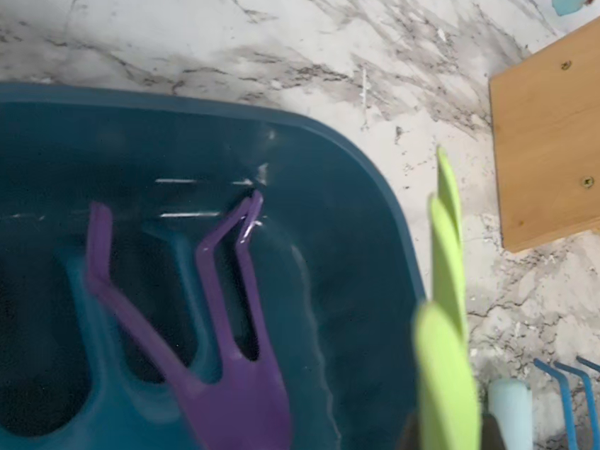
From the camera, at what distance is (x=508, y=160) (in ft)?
1.098

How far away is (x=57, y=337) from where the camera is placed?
0.630 ft

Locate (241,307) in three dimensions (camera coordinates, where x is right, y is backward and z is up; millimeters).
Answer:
(-20, -221, -31)

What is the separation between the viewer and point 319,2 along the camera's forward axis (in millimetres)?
302

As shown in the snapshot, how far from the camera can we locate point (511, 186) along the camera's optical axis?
0.327 m

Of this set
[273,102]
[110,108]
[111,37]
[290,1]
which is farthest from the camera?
[290,1]

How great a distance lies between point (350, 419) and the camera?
0.222 meters

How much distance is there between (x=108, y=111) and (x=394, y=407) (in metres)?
0.142

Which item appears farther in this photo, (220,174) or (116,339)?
(220,174)

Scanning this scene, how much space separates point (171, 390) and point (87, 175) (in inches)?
2.84

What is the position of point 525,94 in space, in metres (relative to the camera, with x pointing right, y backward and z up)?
(0.175, -0.336, 0.095)

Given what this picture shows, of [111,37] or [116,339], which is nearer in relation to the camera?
[116,339]

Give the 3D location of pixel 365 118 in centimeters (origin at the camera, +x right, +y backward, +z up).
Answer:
(4.1, -29.2, 6.1)

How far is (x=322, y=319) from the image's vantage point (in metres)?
0.232

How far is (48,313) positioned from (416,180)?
7.63 inches

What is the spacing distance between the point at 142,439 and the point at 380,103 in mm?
210

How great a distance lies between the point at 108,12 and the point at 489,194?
0.249 meters

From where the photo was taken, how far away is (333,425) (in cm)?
22.6

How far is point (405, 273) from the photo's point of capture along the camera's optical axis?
192 millimetres

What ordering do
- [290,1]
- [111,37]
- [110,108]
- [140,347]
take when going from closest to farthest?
1. [110,108]
2. [140,347]
3. [111,37]
4. [290,1]

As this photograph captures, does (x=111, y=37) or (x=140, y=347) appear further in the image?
(x=111, y=37)

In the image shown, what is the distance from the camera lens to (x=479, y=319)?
0.953 ft

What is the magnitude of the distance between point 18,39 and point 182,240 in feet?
0.312
